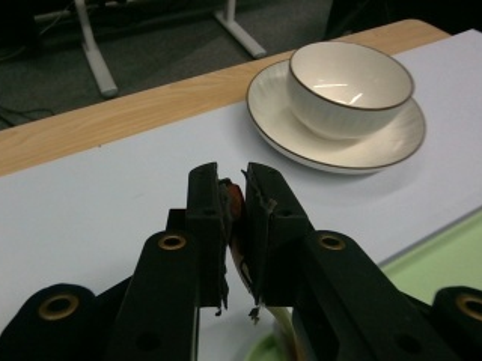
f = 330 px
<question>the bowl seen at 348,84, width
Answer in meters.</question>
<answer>My estimate is 0.110 meters.</answer>
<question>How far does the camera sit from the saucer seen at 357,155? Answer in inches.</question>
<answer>I'd say 12.9 inches.</answer>
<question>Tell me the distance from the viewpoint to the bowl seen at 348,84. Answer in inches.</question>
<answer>It's about 13.7 inches away.</answer>
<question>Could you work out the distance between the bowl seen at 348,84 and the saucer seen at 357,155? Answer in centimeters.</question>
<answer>~8.0 centimeters</answer>
